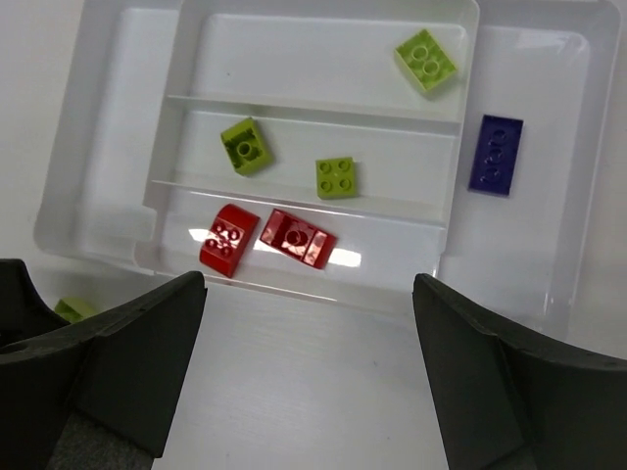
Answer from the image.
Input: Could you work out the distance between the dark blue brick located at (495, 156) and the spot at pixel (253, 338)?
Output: 10.4 inches
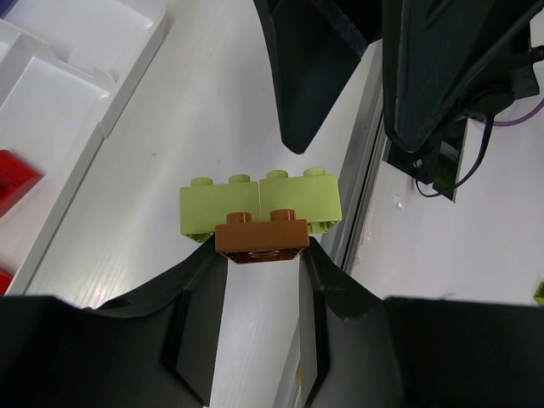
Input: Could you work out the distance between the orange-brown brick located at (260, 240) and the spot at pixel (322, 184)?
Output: 1.5 inches
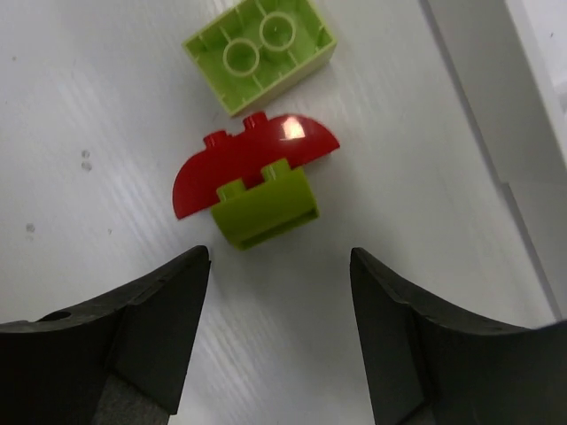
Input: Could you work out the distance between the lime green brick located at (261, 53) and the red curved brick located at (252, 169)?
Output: 1.8 inches
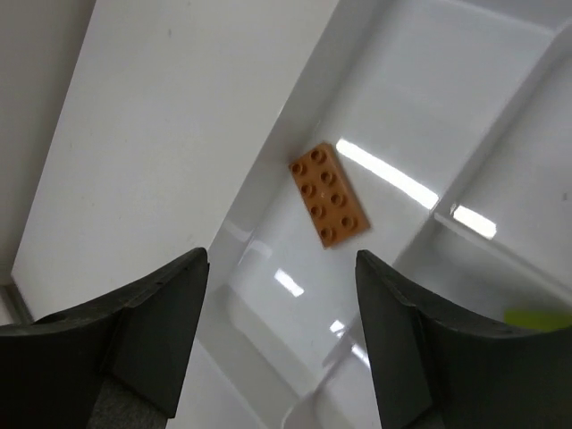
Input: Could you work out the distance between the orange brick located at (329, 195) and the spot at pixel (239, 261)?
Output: 3.8 inches
